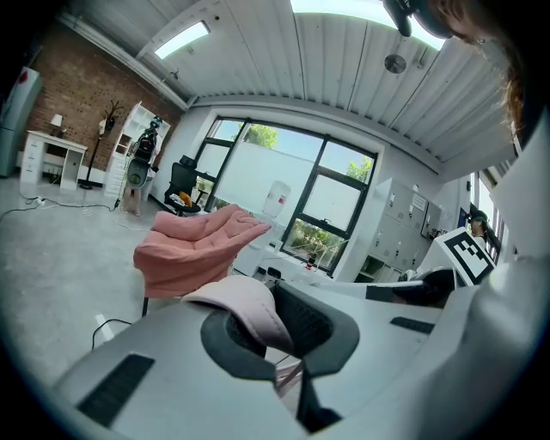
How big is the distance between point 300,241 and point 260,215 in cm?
91.6

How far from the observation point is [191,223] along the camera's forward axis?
39.22 inches

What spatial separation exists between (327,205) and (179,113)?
171.85 inches

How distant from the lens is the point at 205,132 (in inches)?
104.05

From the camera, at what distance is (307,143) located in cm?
222.8

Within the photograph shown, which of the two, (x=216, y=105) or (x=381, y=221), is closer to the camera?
(x=381, y=221)

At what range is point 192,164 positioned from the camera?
213.9 centimetres

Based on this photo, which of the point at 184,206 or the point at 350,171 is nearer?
the point at 184,206

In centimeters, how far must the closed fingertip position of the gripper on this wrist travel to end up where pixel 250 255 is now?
171.4

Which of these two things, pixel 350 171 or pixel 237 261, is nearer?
pixel 237 261

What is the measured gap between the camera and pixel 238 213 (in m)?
1.103

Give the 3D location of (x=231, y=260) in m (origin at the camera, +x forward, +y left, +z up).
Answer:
(0.732, 0.250, -0.255)

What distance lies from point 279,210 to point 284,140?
5.000 feet

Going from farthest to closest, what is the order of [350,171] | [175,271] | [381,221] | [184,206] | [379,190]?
1. [350,171]
2. [184,206]
3. [379,190]
4. [381,221]
5. [175,271]

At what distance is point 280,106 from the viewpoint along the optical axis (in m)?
1.948

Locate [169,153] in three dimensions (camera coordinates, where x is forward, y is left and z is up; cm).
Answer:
(264.1, 267.8, 165.9)

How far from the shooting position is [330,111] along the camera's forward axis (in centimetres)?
171.4

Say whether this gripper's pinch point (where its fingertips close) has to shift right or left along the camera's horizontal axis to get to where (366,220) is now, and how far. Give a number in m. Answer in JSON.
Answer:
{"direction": "right", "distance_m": 1.262}

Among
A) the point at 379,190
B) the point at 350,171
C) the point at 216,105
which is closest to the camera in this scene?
the point at 379,190

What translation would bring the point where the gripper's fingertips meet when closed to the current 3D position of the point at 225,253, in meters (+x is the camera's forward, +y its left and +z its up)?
(0.553, 0.267, -0.140)

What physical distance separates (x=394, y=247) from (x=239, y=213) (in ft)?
5.629

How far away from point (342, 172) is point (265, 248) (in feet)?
5.983

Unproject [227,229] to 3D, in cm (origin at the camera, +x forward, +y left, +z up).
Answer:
(104.3, 38.5, -10.0)

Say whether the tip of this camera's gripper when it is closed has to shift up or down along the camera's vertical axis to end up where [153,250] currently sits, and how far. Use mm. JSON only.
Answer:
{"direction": "down", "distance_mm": 96}

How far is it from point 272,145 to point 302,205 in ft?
4.368

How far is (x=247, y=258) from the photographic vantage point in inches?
68.34

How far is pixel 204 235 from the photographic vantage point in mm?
1048
